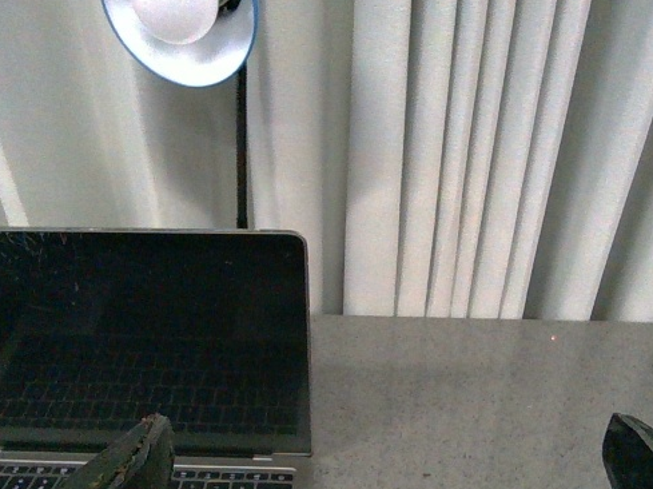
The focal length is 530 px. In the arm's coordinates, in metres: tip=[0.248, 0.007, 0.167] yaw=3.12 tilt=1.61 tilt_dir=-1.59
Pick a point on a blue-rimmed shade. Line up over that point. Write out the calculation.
Blue-rimmed shade: at (190, 64)
Spot straight below the gripper: below the image
Offset right in the image ~ -0.118 m
Offset up in the image ~ 0.361 m
Image right, in the arm's axes = (cos(yaw), sin(yaw)) = (cos(3.12), sin(3.12)) = (-1.000, 0.022)
Image up, in the arm's axes = (-sin(yaw), cos(yaw)) = (-0.022, -1.000)
Move = offset right * image right + offset up * image up = -0.118 * (-1.000, 0.022) + 0.361 * (-0.022, -1.000) = (0.110, -0.364) m
Goal = tip + move = (0.248, 0.007) + (0.110, -0.364) = (0.358, -0.357) m
Distance to move = sqrt(0.110**2 + (-0.364)**2) = 0.380 m
Lined up already (within 0.02 m)? 0.380 >= 0.02, so no
